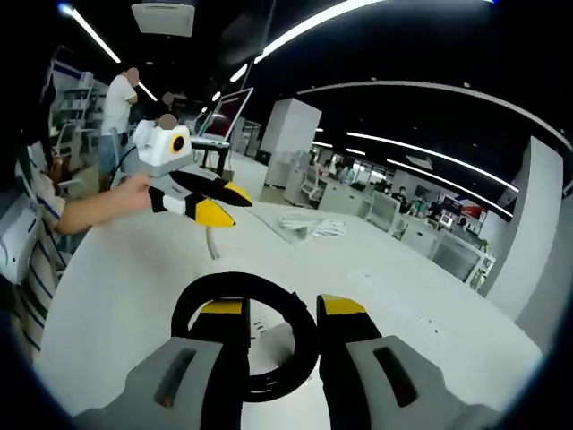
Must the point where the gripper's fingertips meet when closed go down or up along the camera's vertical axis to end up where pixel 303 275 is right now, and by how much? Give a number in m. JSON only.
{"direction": "down", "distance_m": 0.064}

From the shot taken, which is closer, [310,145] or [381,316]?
[381,316]

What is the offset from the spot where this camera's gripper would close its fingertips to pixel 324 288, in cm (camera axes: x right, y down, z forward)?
(6.3, 8.4, 20.3)

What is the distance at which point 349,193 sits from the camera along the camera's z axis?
9.077ft

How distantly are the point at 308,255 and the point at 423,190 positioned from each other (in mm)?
5263

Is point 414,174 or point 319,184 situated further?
point 414,174

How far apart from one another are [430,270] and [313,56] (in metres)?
3.449

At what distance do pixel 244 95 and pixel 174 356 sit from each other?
79.8 cm

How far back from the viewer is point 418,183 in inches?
166.57

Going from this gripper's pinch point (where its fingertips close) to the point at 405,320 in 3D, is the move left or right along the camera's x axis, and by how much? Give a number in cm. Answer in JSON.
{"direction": "right", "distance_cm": 22.3}

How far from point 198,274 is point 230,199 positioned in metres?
0.128

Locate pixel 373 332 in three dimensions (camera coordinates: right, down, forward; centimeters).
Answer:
(4.0, 5.3, 6.7)

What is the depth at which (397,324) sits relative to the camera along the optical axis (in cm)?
25.9

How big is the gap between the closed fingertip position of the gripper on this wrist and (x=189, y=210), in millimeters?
170

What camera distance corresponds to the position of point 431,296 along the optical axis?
0.371m

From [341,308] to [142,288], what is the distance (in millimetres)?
244

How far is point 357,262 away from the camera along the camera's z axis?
0.473 metres

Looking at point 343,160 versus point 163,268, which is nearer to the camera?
point 163,268

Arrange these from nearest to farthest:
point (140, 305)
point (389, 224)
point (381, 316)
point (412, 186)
point (140, 305)
point (381, 316)
point (389, 224)
point (412, 186)

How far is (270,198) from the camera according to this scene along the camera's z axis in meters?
3.637

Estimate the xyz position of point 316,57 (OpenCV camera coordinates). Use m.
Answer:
(0.538, -2.682, 2.394)

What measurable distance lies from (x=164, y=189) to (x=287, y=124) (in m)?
4.663

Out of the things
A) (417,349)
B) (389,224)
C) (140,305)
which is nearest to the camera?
(140,305)

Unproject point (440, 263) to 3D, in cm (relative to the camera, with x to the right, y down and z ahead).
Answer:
(117.4, 37.4, 104.6)

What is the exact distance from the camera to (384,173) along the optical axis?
4753mm

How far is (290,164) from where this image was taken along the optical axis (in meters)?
4.543

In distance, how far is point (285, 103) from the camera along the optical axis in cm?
433.7
